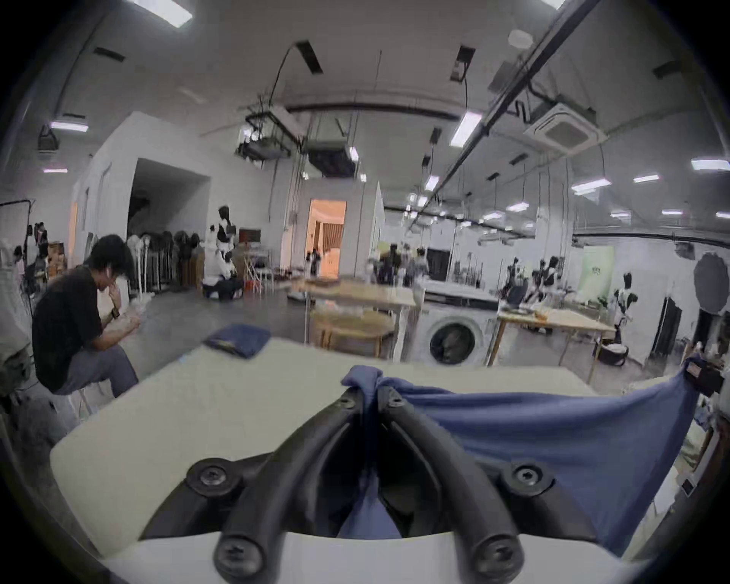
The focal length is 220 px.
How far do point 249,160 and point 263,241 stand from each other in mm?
2448

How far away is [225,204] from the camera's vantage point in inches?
161.94

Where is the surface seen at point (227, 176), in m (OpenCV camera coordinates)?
(-3.239, -2.715, 3.943)

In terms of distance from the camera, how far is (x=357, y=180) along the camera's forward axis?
19.457 feet

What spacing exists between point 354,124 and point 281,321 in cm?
670.5

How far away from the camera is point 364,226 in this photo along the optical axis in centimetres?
619.0

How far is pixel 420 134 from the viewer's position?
5.951 metres

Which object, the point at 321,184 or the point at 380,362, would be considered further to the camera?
the point at 321,184

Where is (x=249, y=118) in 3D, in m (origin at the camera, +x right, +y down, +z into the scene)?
(-2.433, -3.687, 3.155)

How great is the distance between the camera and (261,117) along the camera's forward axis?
312.5cm

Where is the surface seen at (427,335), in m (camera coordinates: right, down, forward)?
(0.441, 0.304, 1.477)

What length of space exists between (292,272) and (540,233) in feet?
23.214

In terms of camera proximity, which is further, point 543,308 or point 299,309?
point 299,309

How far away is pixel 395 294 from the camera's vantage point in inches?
67.50

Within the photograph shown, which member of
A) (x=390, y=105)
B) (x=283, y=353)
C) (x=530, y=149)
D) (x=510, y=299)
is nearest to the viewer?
(x=283, y=353)

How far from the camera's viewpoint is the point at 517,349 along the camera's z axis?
106.95 inches

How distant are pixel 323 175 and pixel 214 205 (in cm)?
328.0

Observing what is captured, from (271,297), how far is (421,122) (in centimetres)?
656.3

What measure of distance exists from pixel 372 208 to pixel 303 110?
343.2 centimetres

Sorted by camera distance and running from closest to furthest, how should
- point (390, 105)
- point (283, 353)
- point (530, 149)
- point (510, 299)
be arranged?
point (283, 353)
point (510, 299)
point (390, 105)
point (530, 149)

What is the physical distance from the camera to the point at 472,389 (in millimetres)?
787

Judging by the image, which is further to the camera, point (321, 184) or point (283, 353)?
point (321, 184)

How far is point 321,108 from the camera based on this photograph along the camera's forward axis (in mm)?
3159
